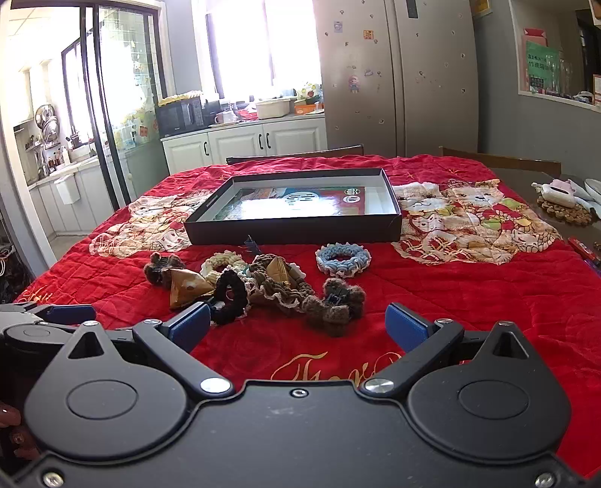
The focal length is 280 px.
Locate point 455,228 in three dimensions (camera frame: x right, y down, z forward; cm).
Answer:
(23.6, -1.2, 37.4)

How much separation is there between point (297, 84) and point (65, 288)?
7.044 ft

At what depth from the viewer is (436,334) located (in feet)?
0.26

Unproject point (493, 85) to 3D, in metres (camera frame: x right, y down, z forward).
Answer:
(1.063, -0.827, 1.089)

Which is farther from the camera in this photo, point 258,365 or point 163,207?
point 163,207

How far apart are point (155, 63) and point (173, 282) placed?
2556 millimetres

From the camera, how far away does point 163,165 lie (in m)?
2.23

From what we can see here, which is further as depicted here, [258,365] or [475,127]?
[475,127]

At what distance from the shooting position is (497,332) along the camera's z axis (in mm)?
70

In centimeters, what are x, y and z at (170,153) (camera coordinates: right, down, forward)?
(-106.3, -68.8, 208.1)

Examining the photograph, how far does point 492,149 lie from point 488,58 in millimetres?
541

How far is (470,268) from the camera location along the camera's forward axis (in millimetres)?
289

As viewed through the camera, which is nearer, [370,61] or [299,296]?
[299,296]

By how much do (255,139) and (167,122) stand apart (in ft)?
2.63

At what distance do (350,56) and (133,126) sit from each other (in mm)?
1709

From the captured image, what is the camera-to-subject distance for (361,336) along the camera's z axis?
0.23m

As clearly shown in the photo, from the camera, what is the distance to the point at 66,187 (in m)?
2.09

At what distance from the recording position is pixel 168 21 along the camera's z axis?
5.883 ft

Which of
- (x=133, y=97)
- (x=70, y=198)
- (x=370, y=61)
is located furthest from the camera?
(x=70, y=198)

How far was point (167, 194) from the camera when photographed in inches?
26.74

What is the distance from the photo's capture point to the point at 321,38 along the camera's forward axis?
1.21 m

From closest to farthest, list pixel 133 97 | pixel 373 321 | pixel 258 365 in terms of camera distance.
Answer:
pixel 258 365
pixel 373 321
pixel 133 97

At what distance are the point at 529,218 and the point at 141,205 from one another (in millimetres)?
836
